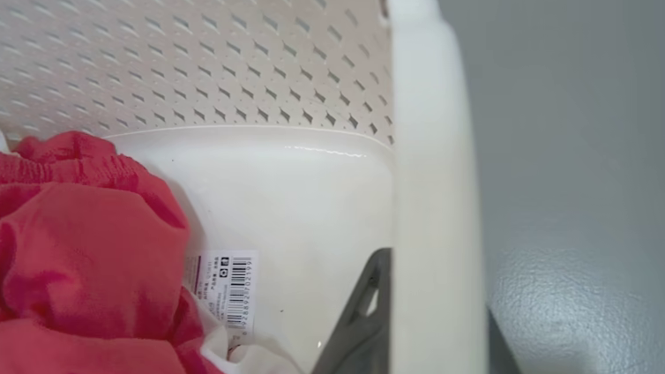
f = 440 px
Q: The barcode sticker @ (229, 288) is how far from point (72, 90)?
A: 11.1 centimetres
Q: Range to the barcode sticker @ (229, 288)?
A: 20.6 centimetres
Q: How far is point (517, 19) from point (293, 211)?
A: 15.1 centimetres
Q: So how far is point (357, 232) from point (74, 33)?
A: 13.4 centimetres
Q: does the camera sit more than 10 centimetres from point (517, 19)
(yes/no)
A: yes
Q: the depth at point (169, 7)?
A: 16.0 centimetres
Q: Determine whether point (72, 90) is positioned farther from the camera than point (74, 33). (yes/no)
A: yes
